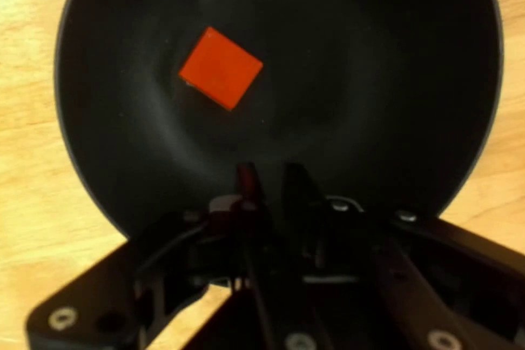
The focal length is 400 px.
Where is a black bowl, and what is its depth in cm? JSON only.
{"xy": [372, 33], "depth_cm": 19.2}
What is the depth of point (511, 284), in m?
0.095
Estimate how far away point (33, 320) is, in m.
0.079
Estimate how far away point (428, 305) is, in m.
0.076
